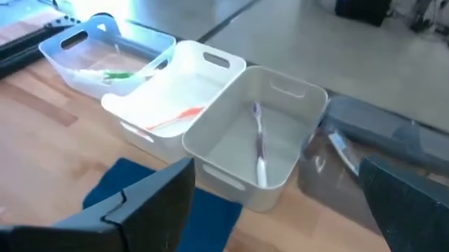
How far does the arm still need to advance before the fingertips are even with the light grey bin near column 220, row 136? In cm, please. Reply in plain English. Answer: The light grey bin near column 220, row 136 lies ahead of the gripper tips, along the gripper axis, by 29.0 centimetres.
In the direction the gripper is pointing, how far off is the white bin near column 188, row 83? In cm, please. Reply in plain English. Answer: Counting only the direction the gripper points, the white bin near column 188, row 83 is ahead of the jaw tips by 40.3 centimetres.
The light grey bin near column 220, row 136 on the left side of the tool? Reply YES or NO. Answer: YES
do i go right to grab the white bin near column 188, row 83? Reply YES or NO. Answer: NO
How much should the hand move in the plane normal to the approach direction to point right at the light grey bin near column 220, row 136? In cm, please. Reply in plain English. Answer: To line the gripper up with the light grey bin near column 220, row 136 in its own frame, it should move 7.3 centimetres left and 10.8 centimetres down.
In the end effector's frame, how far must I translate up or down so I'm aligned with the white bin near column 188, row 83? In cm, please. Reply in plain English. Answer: For the arm to point straight at the white bin near column 188, row 83, its up/down shift in the gripper's frame is 4.7 centimetres down.
